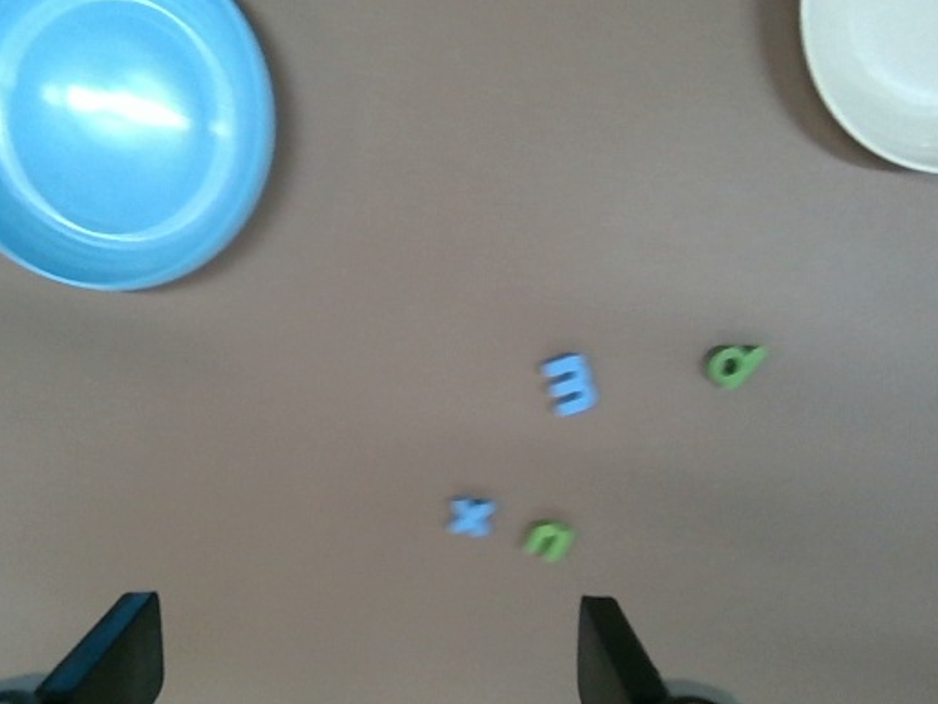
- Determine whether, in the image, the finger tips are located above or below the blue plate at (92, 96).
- below
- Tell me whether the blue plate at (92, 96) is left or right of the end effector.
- left
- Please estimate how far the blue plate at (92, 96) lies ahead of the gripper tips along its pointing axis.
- 26.6 centimetres
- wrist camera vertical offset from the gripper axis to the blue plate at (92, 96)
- up: 19.9 centimetres
